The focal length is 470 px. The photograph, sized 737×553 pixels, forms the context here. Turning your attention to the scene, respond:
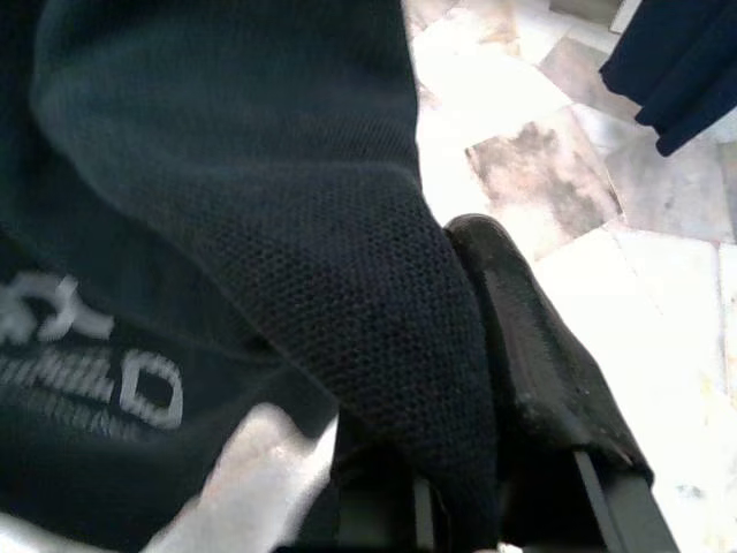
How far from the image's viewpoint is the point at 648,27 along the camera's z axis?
0.856 m

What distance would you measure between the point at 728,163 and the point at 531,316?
129.0cm

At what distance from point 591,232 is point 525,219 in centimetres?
13.3

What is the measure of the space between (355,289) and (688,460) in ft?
2.883

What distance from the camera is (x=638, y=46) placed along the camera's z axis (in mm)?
887

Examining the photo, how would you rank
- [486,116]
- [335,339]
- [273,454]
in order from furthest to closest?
[486,116]
[273,454]
[335,339]

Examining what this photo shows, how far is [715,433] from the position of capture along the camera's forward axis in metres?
0.739

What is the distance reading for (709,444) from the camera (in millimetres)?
729

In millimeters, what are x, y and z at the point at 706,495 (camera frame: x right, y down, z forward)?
(506, 342, 689)

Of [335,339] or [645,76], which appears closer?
[335,339]

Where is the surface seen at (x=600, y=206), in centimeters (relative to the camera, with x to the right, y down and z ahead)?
(47.7, -12.9, 95.0)

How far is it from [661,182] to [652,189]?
0.035 m

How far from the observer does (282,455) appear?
664 millimetres

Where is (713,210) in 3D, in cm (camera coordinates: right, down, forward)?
(72.7, -12.5, 97.0)

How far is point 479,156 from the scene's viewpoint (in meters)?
0.997

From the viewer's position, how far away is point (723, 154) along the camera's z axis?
1.061 meters

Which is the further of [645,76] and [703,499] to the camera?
[645,76]

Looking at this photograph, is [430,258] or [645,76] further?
[645,76]

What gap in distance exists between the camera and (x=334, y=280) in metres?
0.054

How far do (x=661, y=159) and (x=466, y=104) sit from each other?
1.495ft

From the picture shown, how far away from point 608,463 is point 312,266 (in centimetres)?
5.1

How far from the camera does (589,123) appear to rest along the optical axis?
3.541 ft

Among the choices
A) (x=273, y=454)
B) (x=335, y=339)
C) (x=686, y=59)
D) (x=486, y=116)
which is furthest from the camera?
(x=486, y=116)
